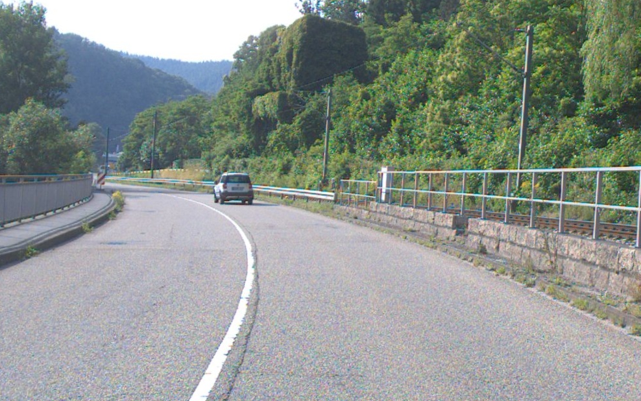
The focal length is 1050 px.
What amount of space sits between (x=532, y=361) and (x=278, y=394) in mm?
2531

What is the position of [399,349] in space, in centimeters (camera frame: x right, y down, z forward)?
(73, 132, 976)

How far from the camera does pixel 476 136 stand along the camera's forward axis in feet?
192

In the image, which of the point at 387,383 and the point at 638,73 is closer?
the point at 387,383

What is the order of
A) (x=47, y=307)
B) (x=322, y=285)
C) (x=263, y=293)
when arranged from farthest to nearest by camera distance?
1. (x=322, y=285)
2. (x=263, y=293)
3. (x=47, y=307)

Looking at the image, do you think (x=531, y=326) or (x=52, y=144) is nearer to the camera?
(x=531, y=326)

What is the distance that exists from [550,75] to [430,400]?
47.8m

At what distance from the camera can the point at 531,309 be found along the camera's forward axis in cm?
1268

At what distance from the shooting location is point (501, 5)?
206 feet

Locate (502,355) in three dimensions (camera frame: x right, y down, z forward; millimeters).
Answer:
(1610, 1313, 9194)

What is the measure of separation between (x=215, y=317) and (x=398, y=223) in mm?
21178

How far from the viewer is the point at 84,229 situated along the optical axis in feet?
96.2

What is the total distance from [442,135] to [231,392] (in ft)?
185

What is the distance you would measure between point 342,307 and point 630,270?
372 centimetres

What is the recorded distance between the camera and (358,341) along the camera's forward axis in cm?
1031

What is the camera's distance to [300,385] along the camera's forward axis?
8.10 metres

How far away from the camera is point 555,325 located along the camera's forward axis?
11.3 meters

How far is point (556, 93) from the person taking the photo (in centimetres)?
5160

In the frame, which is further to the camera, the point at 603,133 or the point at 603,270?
the point at 603,133

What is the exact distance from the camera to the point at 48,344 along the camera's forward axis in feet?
33.6

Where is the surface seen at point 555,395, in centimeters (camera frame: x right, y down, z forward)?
(173, 137, 764)

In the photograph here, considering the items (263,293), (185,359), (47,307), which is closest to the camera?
(185,359)

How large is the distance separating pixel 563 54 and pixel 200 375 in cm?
4538
